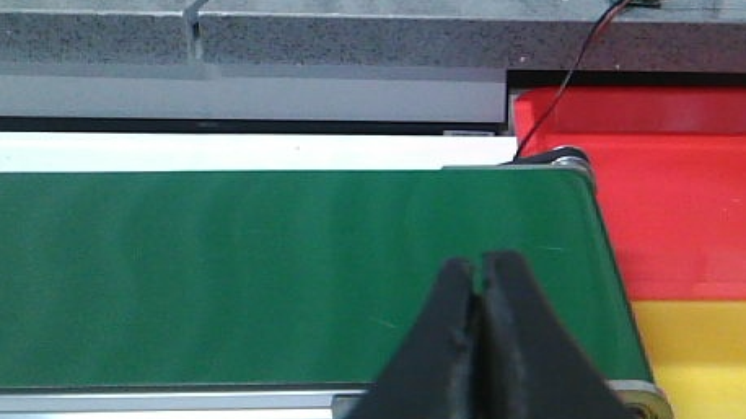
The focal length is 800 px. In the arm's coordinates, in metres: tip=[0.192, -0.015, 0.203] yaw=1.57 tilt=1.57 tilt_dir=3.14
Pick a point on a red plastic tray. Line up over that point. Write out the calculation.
Red plastic tray: pixel (740, 194)
Going straight down, the gripper lands: below the picture
Offset right in the picture ≈ 0.160 m
Offset up in the picture ≈ 0.368 m
Picture right, in the arm's axes = (cos(yaw), sin(yaw)) = (cos(1.57), sin(1.57)) = (0.001, 1.000)
Picture up, in the arm's axes = (-sin(yaw), cos(yaw)) = (-1.000, 0.001)
Move = offset right × picture right + offset up × picture up = 0.160 × (0.001, 1.000) + 0.368 × (-1.000, 0.001) = (-0.368, 0.160) m
Goal = tip + move = (0.192, -0.015) + (-0.368, 0.160) = (-0.176, 0.145) m
Length of the move = √((-0.368)² + 0.160²) = 0.401 m
Lined up before moving (within 0.02 m)? 0.401 ≥ 0.02, so no
